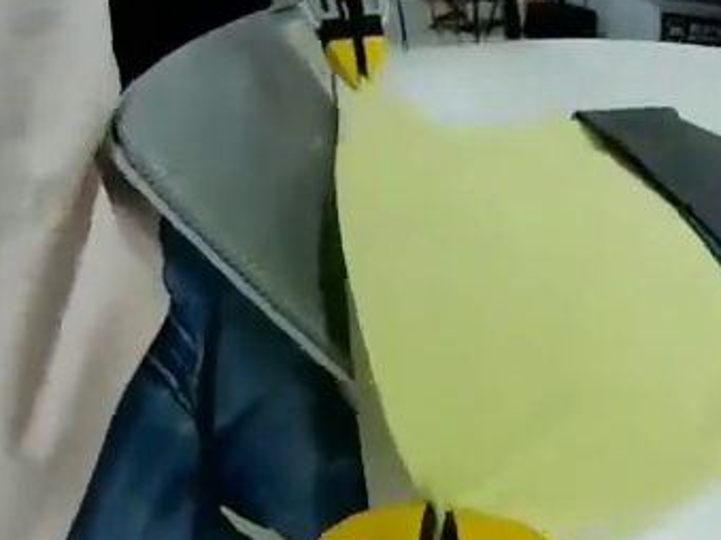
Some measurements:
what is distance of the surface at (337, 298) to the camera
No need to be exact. Approximately 12 inches
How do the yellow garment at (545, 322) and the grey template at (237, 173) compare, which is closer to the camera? The yellow garment
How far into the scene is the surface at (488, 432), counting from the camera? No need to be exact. Approximately 7 inches
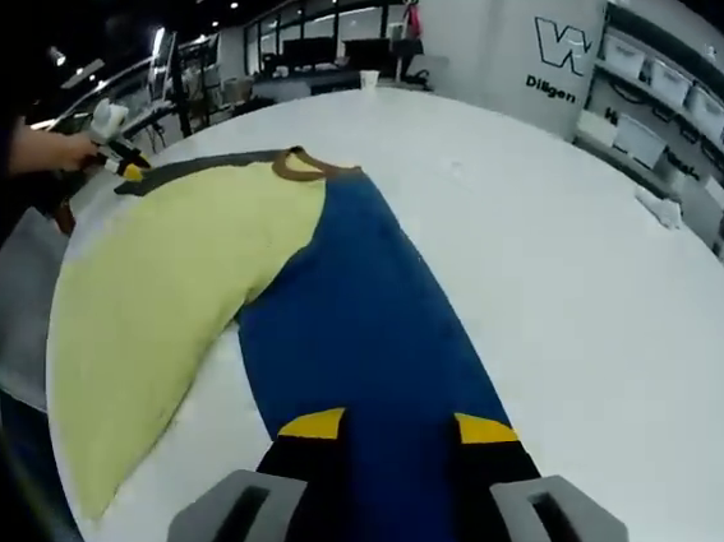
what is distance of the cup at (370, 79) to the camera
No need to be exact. Approximately 33 inches
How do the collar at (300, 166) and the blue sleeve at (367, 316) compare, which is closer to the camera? The blue sleeve
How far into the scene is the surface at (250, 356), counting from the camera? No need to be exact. Approximately 6 inches
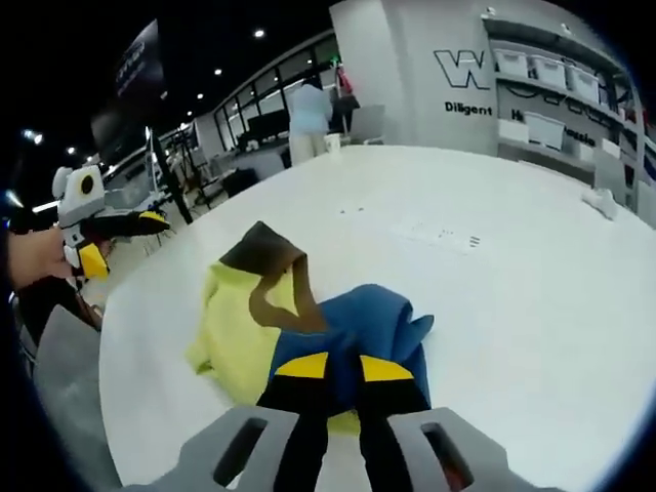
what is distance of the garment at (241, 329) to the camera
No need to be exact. Approximately 6 inches
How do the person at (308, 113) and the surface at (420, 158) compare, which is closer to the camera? The surface at (420, 158)
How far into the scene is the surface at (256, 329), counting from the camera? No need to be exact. Approximately 6 inches
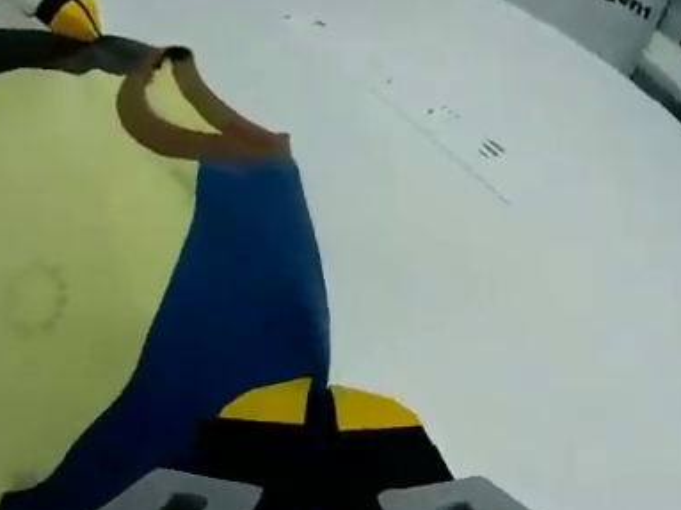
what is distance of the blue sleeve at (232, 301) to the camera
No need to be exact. Approximately 5 inches
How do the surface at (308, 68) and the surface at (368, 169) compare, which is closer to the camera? The surface at (368, 169)
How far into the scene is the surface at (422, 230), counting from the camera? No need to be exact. Approximately 7 inches
